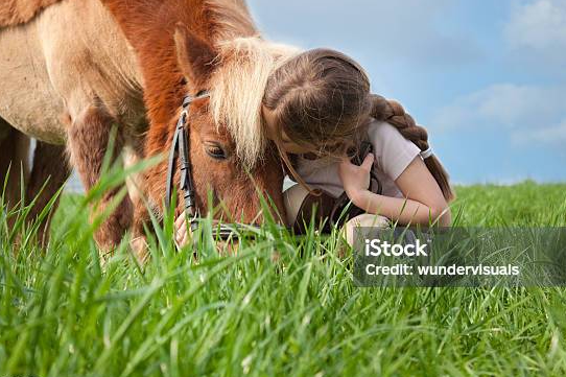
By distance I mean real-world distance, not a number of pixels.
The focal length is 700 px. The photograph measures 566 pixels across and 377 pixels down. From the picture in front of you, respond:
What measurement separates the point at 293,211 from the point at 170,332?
5.92 ft

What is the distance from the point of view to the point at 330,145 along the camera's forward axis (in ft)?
9.13

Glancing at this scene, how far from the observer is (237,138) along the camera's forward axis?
276cm

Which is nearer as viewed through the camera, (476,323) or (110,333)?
(110,333)

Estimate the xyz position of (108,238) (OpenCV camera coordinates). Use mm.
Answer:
(-926, 265, 3714)

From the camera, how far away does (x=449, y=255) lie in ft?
8.17

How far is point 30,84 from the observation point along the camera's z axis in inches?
170

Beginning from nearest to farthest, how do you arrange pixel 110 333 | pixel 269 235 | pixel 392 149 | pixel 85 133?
pixel 110 333 → pixel 269 235 → pixel 392 149 → pixel 85 133

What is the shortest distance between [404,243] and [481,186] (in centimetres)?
752

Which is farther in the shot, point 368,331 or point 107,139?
point 107,139

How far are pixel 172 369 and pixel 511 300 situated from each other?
1.44 m

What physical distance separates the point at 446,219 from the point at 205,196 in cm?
104

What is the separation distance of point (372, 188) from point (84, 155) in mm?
1599

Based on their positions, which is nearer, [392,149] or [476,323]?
[476,323]

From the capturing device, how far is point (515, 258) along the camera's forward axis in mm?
2554

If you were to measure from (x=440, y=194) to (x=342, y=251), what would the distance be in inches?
23.3

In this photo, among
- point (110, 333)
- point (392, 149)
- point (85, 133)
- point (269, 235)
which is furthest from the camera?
point (85, 133)

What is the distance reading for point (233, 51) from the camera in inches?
119

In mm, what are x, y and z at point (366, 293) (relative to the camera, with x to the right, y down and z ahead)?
(219, 278, 1839)

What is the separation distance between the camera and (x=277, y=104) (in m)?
2.69

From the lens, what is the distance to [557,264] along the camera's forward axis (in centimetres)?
271

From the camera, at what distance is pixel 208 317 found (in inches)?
58.3

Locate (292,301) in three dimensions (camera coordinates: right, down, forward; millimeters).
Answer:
(23, 262, 1623)
